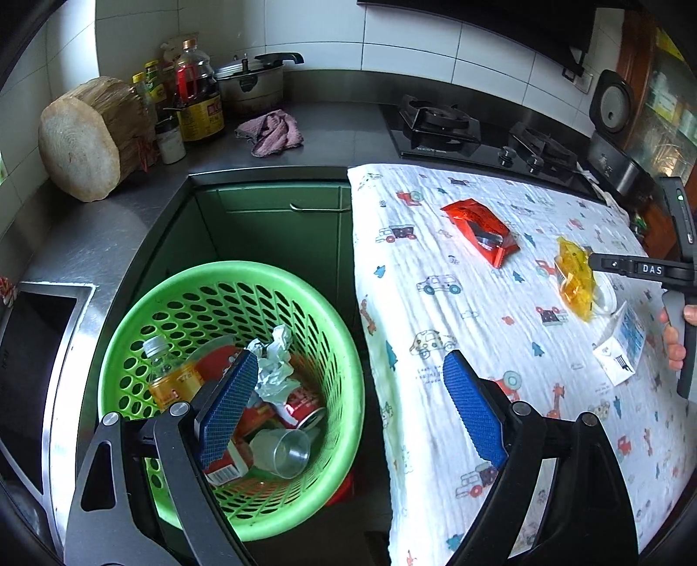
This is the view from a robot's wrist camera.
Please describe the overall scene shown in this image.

The image shows a kitchen with a dark countertop, white wall tiles, bottles, a pot and a stove. A green perforated basket containing assorted discarded items stands beside a surface covered with a white cloth printed with vehicles and animals, on which several packages lie. A gripper with blue pads extends into the foreground, and a hand holding another device is visible at the right.

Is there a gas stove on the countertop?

Yes, a black gas stove is set into the countertop.

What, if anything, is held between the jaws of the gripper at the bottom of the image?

Nothing.

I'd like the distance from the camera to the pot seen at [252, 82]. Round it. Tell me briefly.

The pot seen at [252, 82] sits 54 centimeters from the camera.

